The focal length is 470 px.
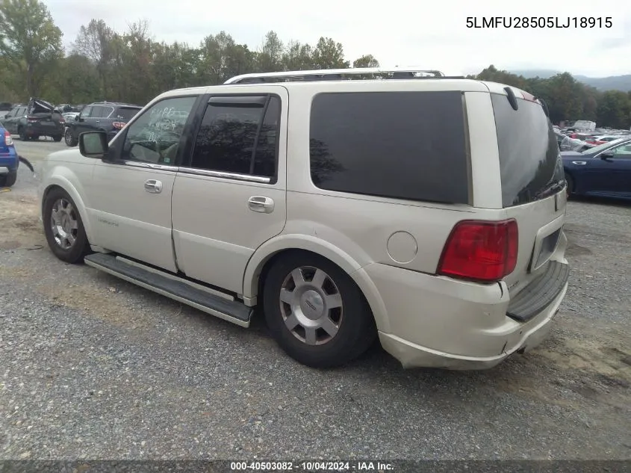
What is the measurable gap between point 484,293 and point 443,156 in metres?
0.74

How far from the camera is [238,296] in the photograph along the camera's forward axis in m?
3.43

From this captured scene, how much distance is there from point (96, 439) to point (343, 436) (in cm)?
128

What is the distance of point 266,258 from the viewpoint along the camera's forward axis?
316cm

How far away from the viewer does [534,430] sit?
2.61 m

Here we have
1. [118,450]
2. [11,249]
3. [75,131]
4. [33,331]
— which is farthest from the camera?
[75,131]

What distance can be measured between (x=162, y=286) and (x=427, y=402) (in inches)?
86.4

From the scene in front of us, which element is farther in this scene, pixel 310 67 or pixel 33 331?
pixel 310 67

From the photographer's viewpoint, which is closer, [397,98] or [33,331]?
[397,98]

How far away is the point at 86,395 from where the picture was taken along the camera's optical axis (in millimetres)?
2756

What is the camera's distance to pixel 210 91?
3611mm

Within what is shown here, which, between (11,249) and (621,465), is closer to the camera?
(621,465)

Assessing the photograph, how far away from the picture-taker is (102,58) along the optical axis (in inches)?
1908

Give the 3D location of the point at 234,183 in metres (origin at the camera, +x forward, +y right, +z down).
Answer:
(3.27, -0.57, -0.37)

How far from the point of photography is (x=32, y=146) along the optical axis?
61.8 ft

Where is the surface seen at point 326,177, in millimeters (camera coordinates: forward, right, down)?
(2875, 69, -362)

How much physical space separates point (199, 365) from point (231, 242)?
86 cm

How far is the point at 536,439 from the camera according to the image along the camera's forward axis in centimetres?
254

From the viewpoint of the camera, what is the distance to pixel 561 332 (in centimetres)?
378

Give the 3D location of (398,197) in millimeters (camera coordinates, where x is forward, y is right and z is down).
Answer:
(2568, 455, -213)

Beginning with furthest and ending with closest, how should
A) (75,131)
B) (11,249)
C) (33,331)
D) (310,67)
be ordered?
(310,67) > (75,131) > (11,249) > (33,331)

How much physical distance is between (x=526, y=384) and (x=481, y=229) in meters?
1.32

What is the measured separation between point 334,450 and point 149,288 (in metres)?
2.14
